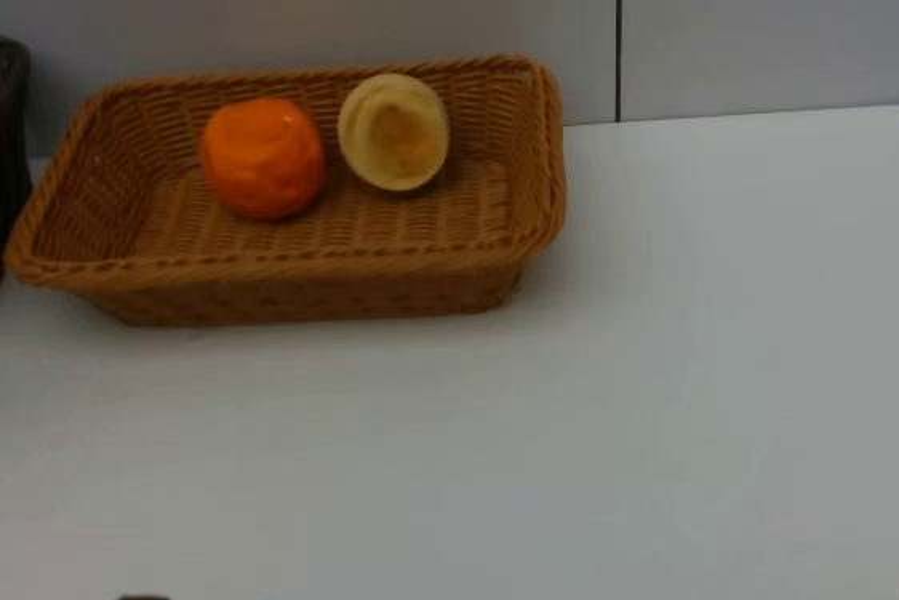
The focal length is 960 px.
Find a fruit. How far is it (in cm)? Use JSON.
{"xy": [264, 167], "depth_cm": 54.7}
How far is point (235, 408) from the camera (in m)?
0.501
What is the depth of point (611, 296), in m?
0.542
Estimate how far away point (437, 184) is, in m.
0.610
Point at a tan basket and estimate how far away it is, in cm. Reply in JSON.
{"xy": [122, 228], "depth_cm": 58.0}
